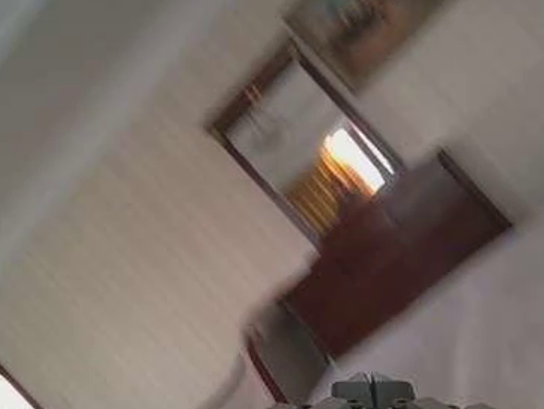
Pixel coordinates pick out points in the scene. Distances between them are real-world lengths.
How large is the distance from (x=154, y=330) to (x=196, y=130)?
1.320 m

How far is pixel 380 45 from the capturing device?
10.565 ft

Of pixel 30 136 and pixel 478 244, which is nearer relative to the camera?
pixel 478 244

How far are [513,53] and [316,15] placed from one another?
3.524 feet

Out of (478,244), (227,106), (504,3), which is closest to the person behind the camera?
(478,244)

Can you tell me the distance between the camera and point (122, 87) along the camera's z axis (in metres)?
3.635

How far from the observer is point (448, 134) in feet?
10.402

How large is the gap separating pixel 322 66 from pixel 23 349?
2813mm

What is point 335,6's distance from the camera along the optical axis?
326.8 centimetres

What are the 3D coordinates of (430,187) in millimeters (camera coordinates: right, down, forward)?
(762, -83, 2784)

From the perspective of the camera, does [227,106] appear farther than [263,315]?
Yes

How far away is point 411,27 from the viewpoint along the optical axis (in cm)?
316.0

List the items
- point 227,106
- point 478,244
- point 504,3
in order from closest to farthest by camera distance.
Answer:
point 478,244
point 504,3
point 227,106

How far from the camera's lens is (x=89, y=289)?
3986 mm

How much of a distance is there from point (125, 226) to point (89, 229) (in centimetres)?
26.0

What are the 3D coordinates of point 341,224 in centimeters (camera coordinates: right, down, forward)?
(37.0, 10.9, 307.8)

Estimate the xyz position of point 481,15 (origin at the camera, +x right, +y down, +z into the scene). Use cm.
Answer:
(109.3, -98.3, 304.7)

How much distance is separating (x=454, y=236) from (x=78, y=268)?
2.471 m

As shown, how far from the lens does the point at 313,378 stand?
10.324ft

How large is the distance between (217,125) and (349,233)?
3.584ft

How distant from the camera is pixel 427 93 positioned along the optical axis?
3.180 metres

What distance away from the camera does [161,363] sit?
3891 mm

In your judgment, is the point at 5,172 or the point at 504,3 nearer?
the point at 504,3
